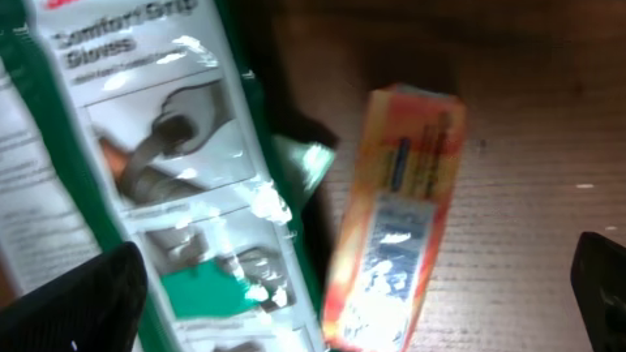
In the plane perpendicular to the gripper's axis, the tool must move to align with the orange-and-red pack at column 414, row 132 by 1.6 cm to the right and 2.3 cm up.
Ignoring sideways offset, the orange-and-red pack at column 414, row 132 is ahead of the fingertips along the tool axis by 2.6 cm.
